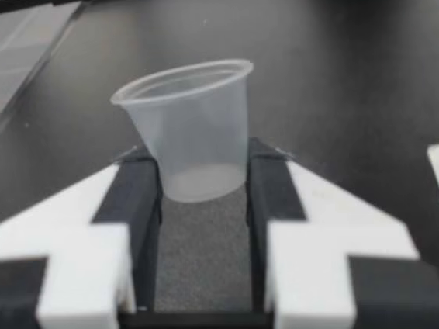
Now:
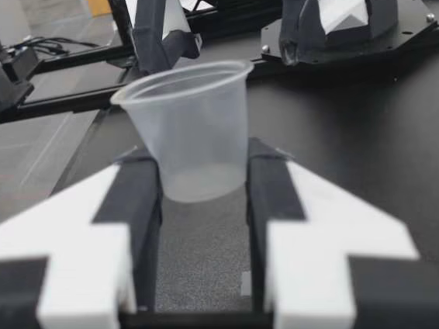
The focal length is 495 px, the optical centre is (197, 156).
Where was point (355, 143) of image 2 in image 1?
[362, 18]
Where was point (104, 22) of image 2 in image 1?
out of view
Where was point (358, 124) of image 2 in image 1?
[367, 0]
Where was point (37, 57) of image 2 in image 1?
out of view
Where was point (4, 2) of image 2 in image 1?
out of view
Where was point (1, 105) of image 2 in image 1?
out of view
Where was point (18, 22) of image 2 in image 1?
out of view
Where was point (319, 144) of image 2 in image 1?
[321, 21]
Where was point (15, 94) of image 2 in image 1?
out of view
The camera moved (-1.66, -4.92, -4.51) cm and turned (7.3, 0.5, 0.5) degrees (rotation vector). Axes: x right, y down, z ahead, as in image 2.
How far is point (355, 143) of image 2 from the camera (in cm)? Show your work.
In image 1: (362, 18)
Lens distortion: small
Corrected for the turn = (362, 18) rotated by (-7.3, -0.5, -0.5) degrees = (352, 83)
Parallax in y = 83 − 143 = -60 px
Pixels from centre = 83 − 156 = -73 px
Depth = (focal length × move down − pixels from centre × move ahead) / parallax = (495 × (-4.92) − (-73) × (-4.51)) / (-60) = (-2435.4 − 329.23) / (-60) = -2764.63 / (-60) = 46.1 cm
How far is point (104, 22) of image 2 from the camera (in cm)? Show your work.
In image 1: out of view, so can't triangulate
Estimated depth ≈ 387.8 cm
